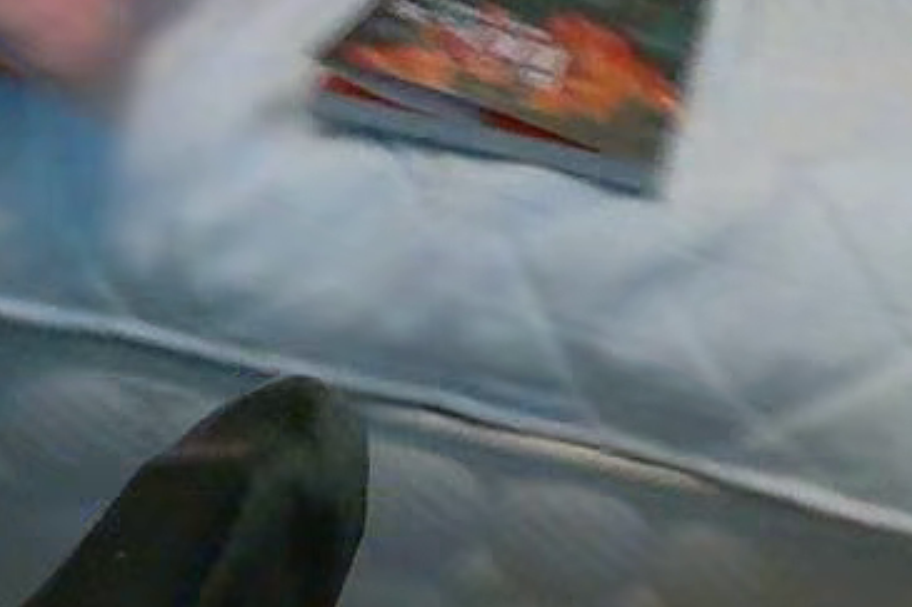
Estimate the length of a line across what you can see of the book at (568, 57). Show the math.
Real size ≈ 14.2 cm
Edge pixels: (365, 9), (685, 86)
Size in the image = sqrt((685 - 365)^2 + (86 - 9)^2) = 329 px
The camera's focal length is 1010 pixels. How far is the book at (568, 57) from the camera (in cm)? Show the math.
Distance from the camera = focal length * real size / size in the image = 1010 * 14.2 / 329 = 43.6 cm
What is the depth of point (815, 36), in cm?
52.6
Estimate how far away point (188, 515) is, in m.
0.070
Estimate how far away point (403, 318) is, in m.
0.369
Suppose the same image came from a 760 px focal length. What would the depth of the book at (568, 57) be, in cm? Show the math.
Distance from the camera = focal length * real size / size in the image = 760 * 14.2 / 329 = 32.8 cm
